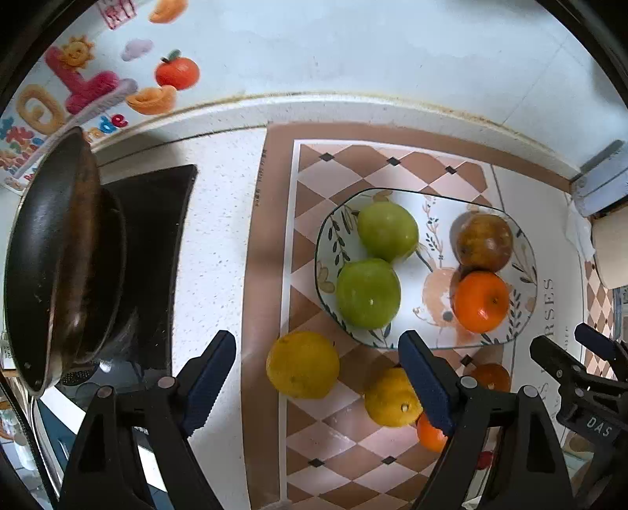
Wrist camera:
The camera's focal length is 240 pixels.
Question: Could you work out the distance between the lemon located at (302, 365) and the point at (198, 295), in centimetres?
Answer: Approximately 14.5 centimetres.

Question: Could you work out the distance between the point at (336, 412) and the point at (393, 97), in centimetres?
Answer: Approximately 37.2 centimetres.

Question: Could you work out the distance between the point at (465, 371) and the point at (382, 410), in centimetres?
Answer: Approximately 12.3 centimetres.

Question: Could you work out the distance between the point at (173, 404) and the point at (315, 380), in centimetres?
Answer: Approximately 13.1 centimetres.

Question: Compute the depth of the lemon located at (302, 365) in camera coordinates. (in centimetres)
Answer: I'd estimate 17.5 centimetres.

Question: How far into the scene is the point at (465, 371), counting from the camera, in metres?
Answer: Maybe 0.216 metres.

